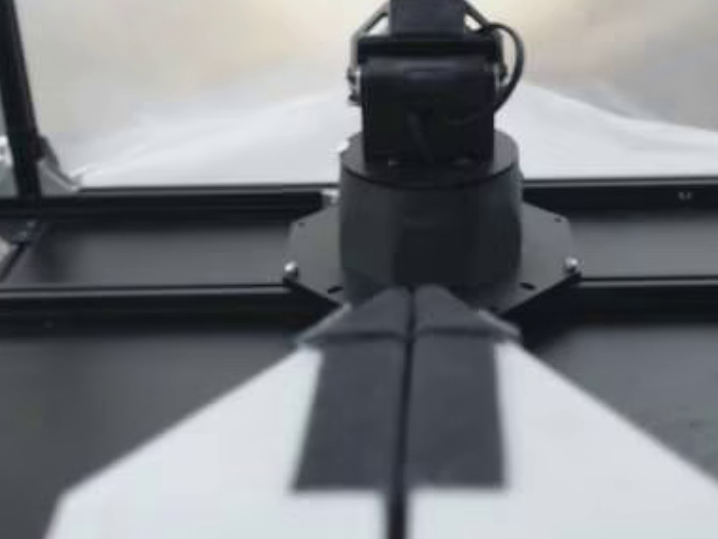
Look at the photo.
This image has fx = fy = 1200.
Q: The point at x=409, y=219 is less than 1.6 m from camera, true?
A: yep
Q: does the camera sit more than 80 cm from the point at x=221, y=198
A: yep
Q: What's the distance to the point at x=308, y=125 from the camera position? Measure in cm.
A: 112.7
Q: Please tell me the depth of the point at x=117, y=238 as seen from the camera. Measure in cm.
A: 94.5
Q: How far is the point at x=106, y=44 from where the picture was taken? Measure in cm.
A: 107.5
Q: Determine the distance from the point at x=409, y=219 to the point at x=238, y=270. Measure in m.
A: 0.165
